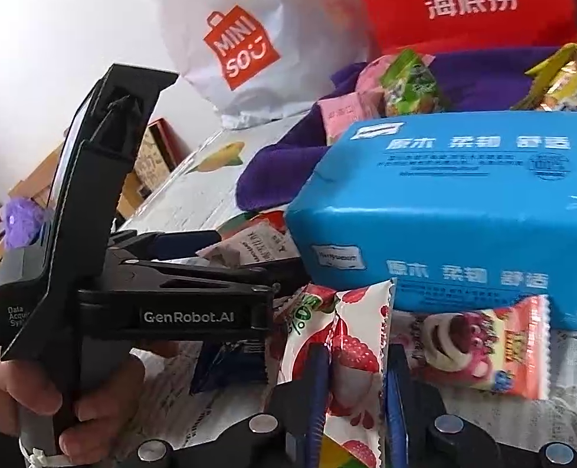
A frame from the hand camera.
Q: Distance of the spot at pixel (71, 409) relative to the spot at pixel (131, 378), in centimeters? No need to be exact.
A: 4 centimeters.
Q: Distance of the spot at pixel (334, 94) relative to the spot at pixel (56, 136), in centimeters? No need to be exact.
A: 116 centimeters.
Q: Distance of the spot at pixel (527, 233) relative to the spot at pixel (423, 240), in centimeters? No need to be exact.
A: 4 centimeters.
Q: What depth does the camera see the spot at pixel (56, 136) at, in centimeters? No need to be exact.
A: 106 centimeters.
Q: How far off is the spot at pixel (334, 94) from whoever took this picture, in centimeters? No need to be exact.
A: 33 centimeters.
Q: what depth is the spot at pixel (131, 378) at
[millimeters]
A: 164 millimeters.
